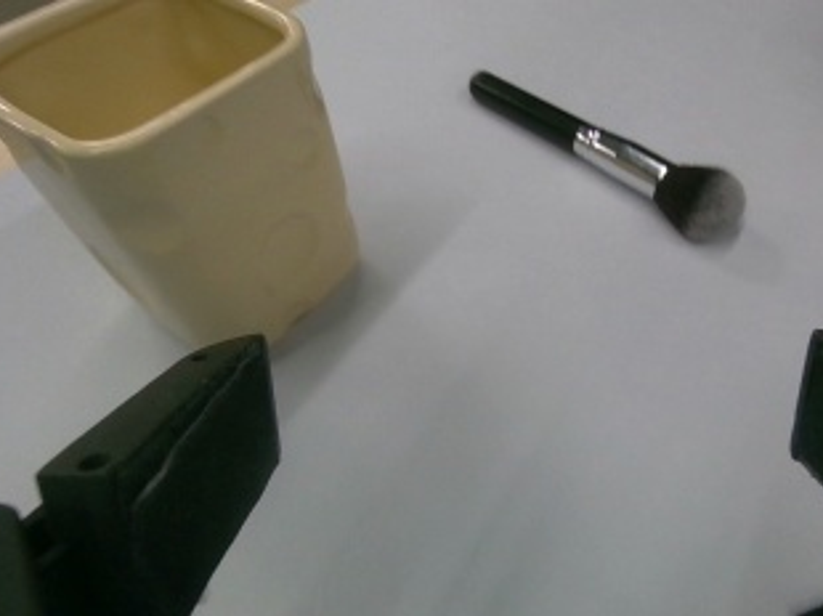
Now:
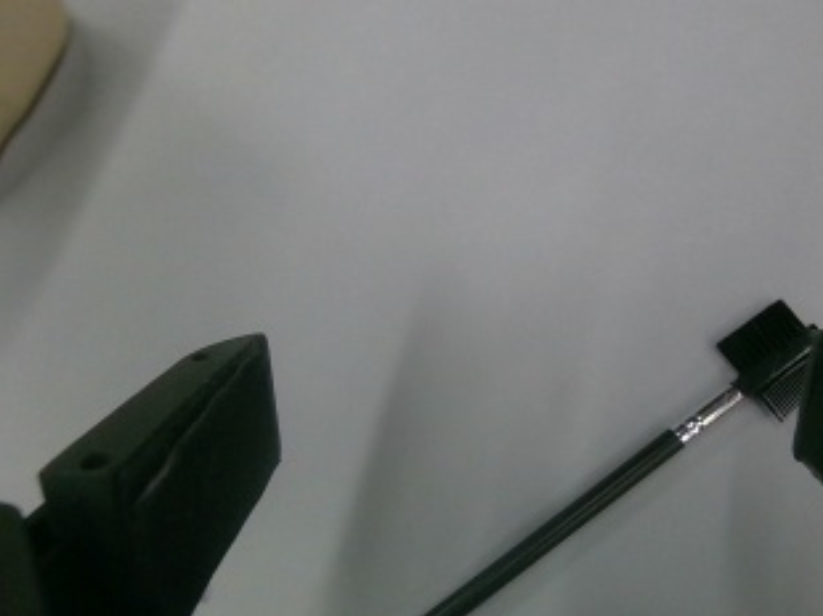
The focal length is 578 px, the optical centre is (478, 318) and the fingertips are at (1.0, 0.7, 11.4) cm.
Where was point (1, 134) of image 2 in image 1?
[292, 321]
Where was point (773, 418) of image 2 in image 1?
out of view
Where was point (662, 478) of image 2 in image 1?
out of view
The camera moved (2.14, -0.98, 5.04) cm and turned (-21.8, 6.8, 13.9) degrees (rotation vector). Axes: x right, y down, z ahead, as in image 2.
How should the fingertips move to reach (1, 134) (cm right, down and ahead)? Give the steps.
Match in image 1: (292, 321)
Lens distortion: small
Corrected for the turn = (292, 321) rotated by (21.8, -6.8, -13.9) degrees = (177, 148)
Parallax in x = 177 − 1 = 176 px
Pixels from centre = 177 − 478 = -301 px
Depth = (focal length × move right − pixels from centre × move ahead) ÷ parallax = (578 × 2.14 − (-301) × 5.04) ÷ 176 = (1236.92 − (-1517.04)) ÷ 176 = 2753.96 ÷ 176 = 15.6 cm
Right of the camera ≈ -13.0 cm
Down from the camera ≈ -5.1 cm
From the fingertips = (right, down, depth) − fingertips = (-13.0, -5.1, 15.6) − (1.0, 0.7, 11.4) = (-14.0, -5.8, 4.2) cm
Would the fingertips close on that exact spot? no
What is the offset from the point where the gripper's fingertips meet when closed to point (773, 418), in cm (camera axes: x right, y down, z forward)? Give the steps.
Match in image 1: out of view, so can't triangulate
Depth ≈ 15.2 cm
Right of the camera = (x − centre x) × depth ÷ focal length = (773 − 478) × 15.2 ÷ 578 = 7.8 cm
Down from the camera = (y − centre y) × depth ÷ focal length = (418 − 318) × 15.2 ÷ 578 = 2.6 cm
From the fingertips = (right, down, depth) − fingertips = (7.8, 2.6, 15.2) − (1.0, 0.7, 11.4) = (6.8, 1.9, 3.8) cm
Would the fingertips close on that exact spot? no
